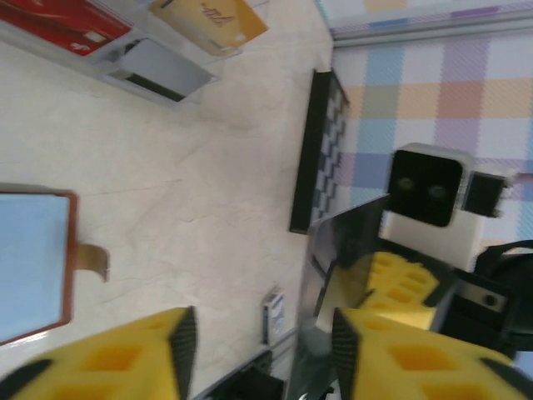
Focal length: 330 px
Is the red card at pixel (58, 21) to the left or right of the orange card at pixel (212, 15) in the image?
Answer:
left
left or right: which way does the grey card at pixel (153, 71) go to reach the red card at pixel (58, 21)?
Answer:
left
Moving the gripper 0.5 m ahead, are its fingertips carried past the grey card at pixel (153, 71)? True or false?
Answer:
true
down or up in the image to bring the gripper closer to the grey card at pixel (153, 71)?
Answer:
up
